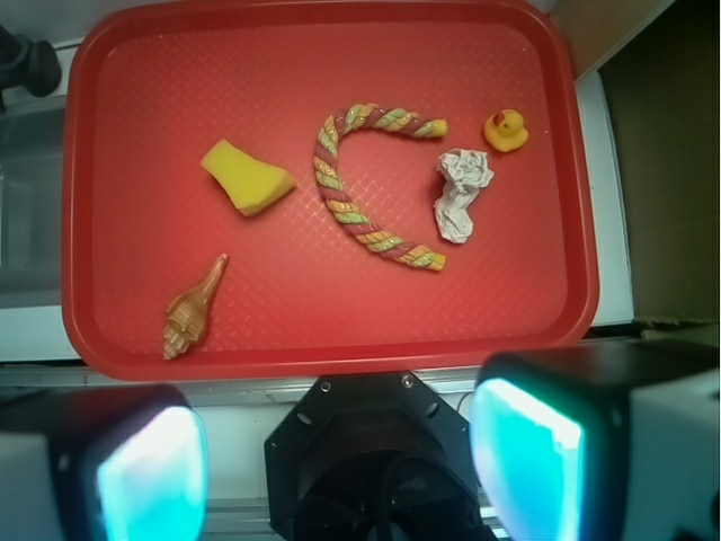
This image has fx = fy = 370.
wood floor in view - no
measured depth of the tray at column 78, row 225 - 11.1 in
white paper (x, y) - column 461, row 194
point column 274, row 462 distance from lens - 10.4 in
